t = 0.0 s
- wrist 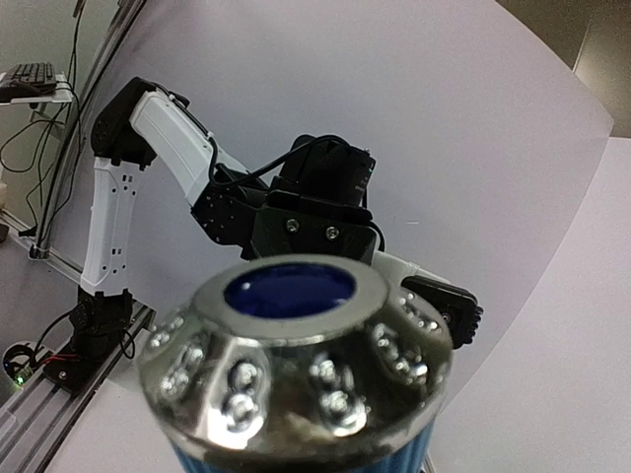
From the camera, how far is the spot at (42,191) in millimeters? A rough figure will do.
approximately 601 mm
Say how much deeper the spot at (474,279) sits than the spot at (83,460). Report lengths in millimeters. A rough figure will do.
approximately 359 mm
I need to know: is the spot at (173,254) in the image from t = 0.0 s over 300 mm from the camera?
yes
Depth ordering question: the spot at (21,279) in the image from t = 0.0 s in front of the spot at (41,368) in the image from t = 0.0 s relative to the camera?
no
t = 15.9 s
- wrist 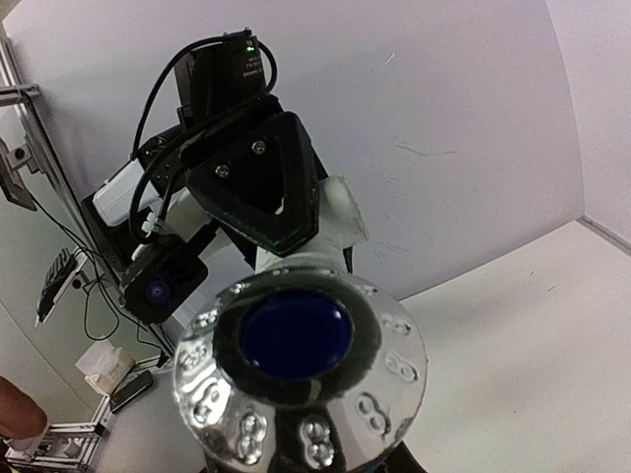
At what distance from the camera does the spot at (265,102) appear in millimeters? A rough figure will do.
approximately 173 mm
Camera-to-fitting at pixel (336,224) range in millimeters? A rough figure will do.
approximately 146 mm
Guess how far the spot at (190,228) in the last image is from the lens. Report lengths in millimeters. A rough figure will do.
approximately 192 mm
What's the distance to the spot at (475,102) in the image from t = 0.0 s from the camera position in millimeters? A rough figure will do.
approximately 583 mm
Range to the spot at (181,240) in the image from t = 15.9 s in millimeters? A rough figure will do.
approximately 188 mm
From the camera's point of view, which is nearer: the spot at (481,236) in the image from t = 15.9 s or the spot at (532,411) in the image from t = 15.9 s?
the spot at (532,411) in the image from t = 15.9 s
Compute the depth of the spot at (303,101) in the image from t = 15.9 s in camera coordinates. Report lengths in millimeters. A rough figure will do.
approximately 554 mm
